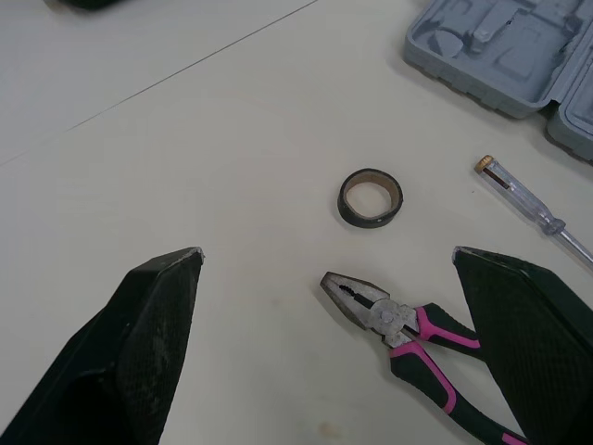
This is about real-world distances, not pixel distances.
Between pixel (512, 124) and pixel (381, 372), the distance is 21.9 centimetres.
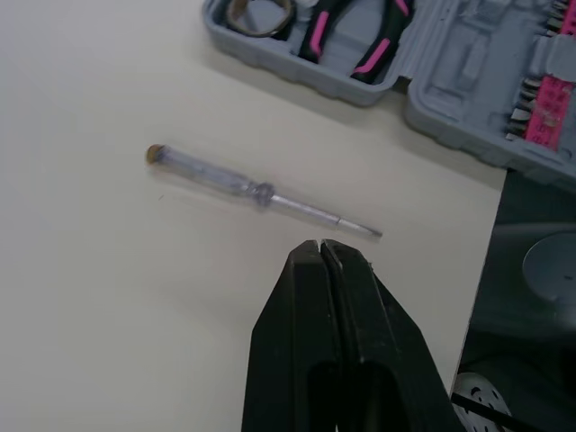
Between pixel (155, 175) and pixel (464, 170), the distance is 17.6 centimetres.
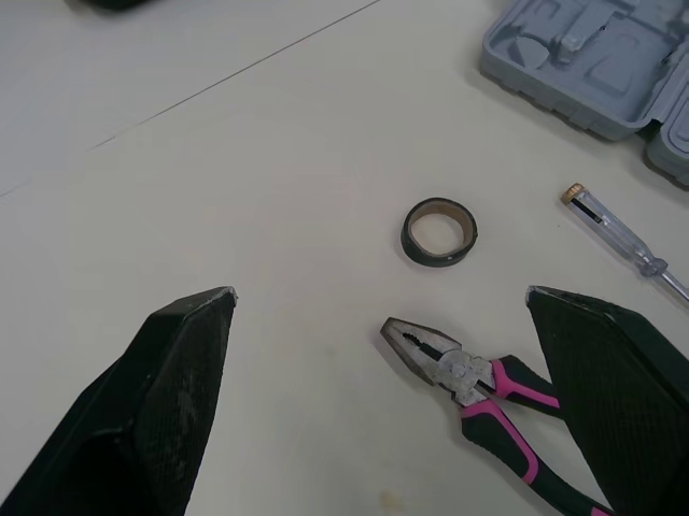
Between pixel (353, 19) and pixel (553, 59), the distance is 15.4 centimetres.
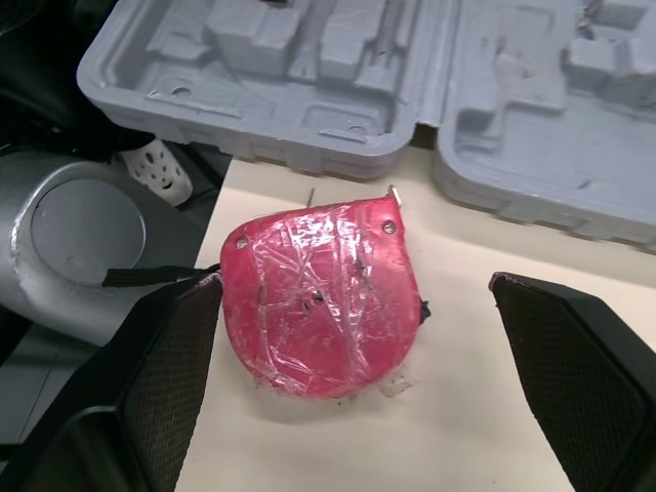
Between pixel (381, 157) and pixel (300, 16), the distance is 7.6 centimetres.
